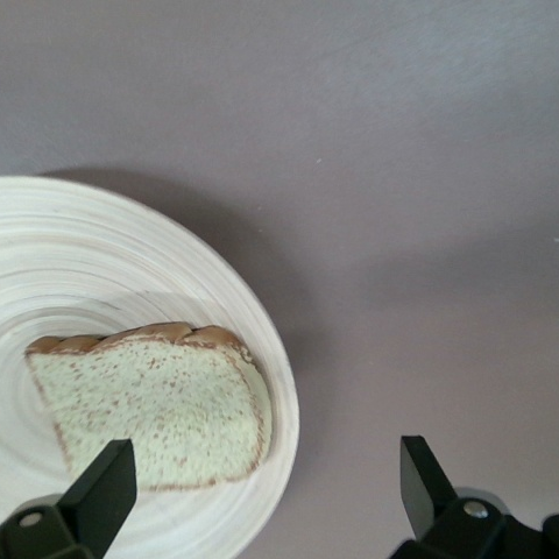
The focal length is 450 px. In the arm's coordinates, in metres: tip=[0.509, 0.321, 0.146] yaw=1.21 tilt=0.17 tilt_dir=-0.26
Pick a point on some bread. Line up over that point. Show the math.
Bread: pixel (149, 408)
Spot straight below the gripper: (273, 340)
Gap right in the image ≈ -0.076 m
Gap up in the image ≈ -0.043 m
Image right, in the arm's axes = (cos(yaw), sin(yaw)) = (cos(1.21), sin(1.21)) = (0.353, 0.936)
Image up, in the arm's axes = (-sin(yaw), cos(yaw)) = (-0.936, 0.353)
Move = gap right × image right + gap up × image up = -0.076 × (0.353, 0.936) + (-0.043) × (-0.936, 0.353) = (0.013, -0.086) m
Goal = tip + move = (0.509, 0.321) + (0.013, -0.086) = (0.522, 0.235) m
Distance to move = √(0.013² + (-0.086)²) = 0.087 m
Lined up before moving (within 0.02 m)? 0.087 ≥ 0.02, so no
